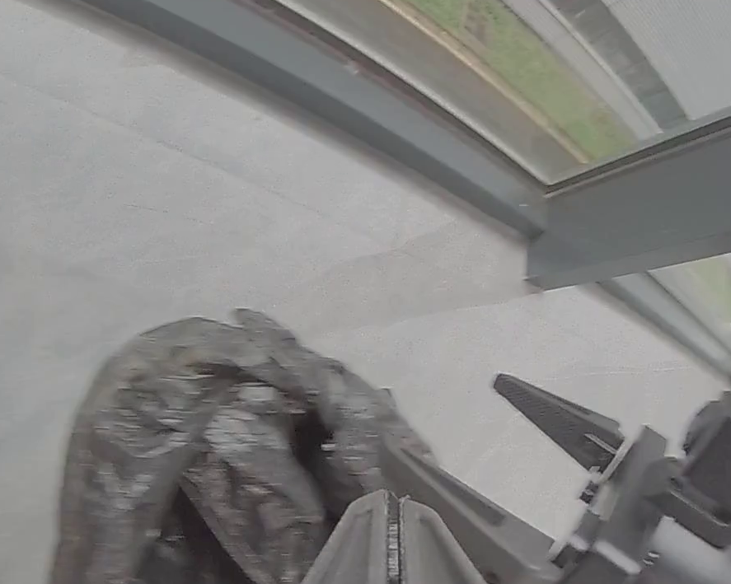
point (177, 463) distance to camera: 0.16 metres
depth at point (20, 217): 0.32 metres
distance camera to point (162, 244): 0.39 metres
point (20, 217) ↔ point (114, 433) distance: 0.30 metres
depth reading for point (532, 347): 0.66 metres
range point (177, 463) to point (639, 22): 0.58 metres
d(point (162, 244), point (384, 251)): 0.26 metres
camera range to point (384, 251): 0.53 metres
